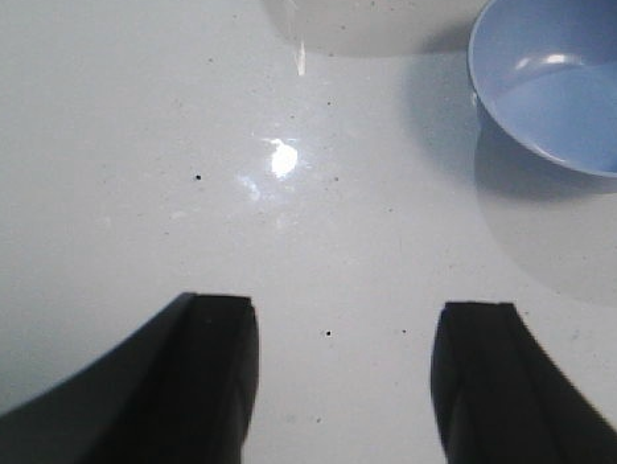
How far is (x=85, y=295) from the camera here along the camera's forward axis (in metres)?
0.35

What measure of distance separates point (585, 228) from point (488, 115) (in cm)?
8.7

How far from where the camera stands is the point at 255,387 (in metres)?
0.12

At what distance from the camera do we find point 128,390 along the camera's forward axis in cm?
8.4

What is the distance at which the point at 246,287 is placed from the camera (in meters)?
0.34

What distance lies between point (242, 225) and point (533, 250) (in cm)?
15.6

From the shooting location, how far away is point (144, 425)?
0.09 meters

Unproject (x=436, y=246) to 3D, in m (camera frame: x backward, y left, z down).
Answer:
(-0.342, -0.068, 0.008)

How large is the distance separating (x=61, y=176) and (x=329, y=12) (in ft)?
0.63

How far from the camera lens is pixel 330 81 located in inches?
15.44

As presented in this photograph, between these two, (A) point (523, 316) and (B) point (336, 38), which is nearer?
(A) point (523, 316)

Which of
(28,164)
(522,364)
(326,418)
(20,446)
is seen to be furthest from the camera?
(28,164)

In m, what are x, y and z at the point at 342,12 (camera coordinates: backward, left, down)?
(-0.414, -0.022, -0.143)

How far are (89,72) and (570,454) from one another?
15.37 inches

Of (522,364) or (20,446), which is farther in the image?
(522,364)

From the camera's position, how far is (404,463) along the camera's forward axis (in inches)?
11.85

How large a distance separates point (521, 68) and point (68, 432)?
359 millimetres

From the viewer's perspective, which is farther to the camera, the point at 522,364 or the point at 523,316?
the point at 523,316

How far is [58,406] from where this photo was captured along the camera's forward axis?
0.08 metres

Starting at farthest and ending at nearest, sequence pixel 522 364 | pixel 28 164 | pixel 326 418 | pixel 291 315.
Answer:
1. pixel 28 164
2. pixel 291 315
3. pixel 326 418
4. pixel 522 364

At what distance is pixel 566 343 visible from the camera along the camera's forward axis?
316 mm

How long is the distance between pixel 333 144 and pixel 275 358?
12.6 centimetres

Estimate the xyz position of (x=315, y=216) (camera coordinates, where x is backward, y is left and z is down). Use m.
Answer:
(-0.355, -0.004, -0.009)
